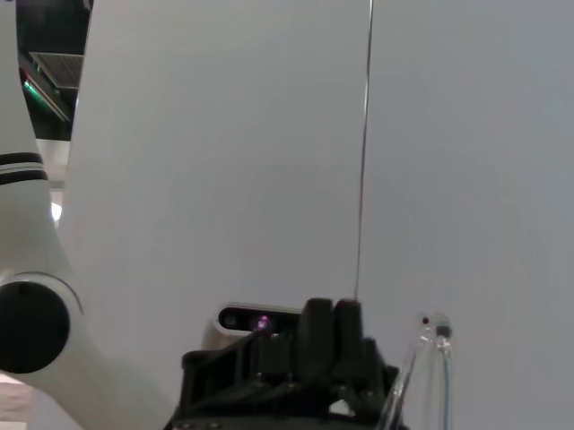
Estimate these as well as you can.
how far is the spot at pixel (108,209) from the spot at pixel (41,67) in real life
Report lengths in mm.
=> 4966 millimetres
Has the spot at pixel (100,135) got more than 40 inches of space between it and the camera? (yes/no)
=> no
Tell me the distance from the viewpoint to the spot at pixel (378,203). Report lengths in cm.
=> 72.0 centimetres
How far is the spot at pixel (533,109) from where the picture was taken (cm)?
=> 74.5 centimetres
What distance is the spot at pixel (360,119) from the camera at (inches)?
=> 28.8 inches
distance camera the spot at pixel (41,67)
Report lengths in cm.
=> 502.7 centimetres
